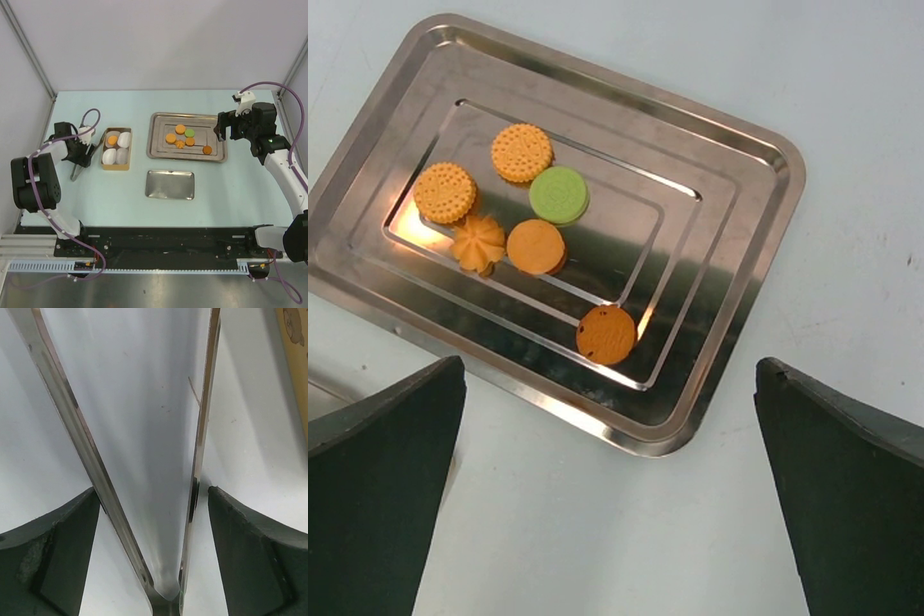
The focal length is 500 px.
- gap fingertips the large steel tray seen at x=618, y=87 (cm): 32
